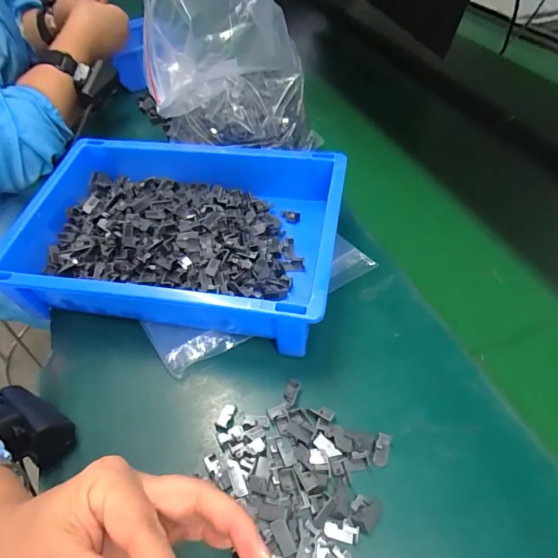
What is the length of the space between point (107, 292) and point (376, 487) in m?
0.253

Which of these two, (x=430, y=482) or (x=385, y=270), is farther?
(x=385, y=270)

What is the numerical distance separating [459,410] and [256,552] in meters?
0.207

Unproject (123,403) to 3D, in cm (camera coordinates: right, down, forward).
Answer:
(-12.9, 10.4, 31.7)

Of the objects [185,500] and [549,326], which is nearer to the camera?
[185,500]

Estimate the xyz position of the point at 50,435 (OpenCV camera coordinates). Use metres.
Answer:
(-0.167, 0.114, 0.273)

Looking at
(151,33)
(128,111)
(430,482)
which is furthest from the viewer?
(128,111)

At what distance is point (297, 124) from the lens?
45.1cm

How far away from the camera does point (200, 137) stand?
17.94 inches

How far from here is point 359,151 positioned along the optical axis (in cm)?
57.9

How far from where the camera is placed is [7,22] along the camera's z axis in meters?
0.626

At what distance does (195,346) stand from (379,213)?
0.263 metres

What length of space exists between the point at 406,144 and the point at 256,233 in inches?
20.37

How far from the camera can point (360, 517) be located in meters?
0.264

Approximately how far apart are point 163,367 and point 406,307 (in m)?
0.232

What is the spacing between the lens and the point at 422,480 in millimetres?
286

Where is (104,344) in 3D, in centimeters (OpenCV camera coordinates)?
(-16.1, 6.0, 35.3)

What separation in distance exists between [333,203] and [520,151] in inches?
17.06

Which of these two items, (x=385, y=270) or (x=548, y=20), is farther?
(x=548, y=20)

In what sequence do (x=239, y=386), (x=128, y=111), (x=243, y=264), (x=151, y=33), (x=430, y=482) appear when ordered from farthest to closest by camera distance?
(x=128, y=111)
(x=151, y=33)
(x=243, y=264)
(x=239, y=386)
(x=430, y=482)

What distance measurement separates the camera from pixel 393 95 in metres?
0.791

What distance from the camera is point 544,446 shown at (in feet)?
0.988

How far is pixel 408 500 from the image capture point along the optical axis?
0.279 meters
